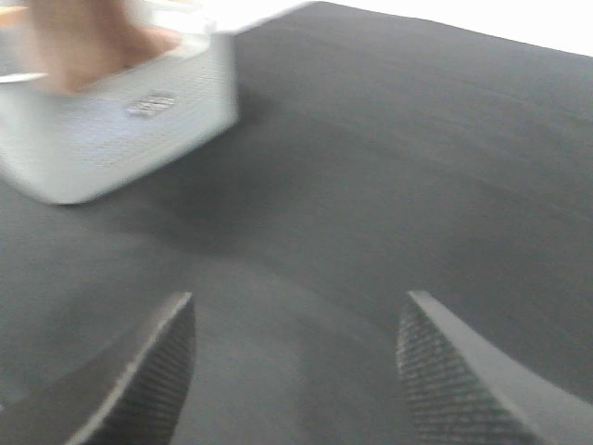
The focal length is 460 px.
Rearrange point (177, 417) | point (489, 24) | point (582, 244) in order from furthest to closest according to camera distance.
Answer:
point (489, 24) → point (582, 244) → point (177, 417)

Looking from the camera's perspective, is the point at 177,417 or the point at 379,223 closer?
the point at 177,417

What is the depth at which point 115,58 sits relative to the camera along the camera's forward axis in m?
0.581

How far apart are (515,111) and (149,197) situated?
23.58 inches

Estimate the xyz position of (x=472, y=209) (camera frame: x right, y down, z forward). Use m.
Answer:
(0.226, 0.003, 0.601)

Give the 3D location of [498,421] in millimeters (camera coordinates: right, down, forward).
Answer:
(30, 32, 70)

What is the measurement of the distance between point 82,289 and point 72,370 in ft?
0.332

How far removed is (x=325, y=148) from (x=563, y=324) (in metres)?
0.393

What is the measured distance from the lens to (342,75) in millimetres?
903

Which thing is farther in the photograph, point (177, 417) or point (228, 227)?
point (228, 227)

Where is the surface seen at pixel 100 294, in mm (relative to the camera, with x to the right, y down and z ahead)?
(-216, 97, 514)

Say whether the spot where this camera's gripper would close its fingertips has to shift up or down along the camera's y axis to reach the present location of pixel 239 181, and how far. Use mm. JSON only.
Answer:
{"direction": "up", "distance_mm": 68}

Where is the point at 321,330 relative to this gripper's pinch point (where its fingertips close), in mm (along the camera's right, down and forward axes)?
(24, 94, 350)

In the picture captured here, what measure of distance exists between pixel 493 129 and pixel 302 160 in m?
0.312

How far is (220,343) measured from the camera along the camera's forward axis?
0.464 metres

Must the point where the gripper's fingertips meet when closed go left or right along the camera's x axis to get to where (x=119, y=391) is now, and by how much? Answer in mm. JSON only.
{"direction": "left", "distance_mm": 28}

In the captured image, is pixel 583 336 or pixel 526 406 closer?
pixel 526 406

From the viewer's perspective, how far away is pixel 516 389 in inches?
2.95

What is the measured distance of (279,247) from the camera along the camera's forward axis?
561 mm

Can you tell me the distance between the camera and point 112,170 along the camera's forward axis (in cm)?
62.1

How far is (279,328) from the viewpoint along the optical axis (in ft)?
1.556

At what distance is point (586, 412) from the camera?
6.9cm

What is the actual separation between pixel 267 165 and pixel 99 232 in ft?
0.809

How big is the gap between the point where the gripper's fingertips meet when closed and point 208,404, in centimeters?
34.0

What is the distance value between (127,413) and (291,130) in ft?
2.314

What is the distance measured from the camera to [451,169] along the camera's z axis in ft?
2.190

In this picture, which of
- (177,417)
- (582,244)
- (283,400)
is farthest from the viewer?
(582,244)
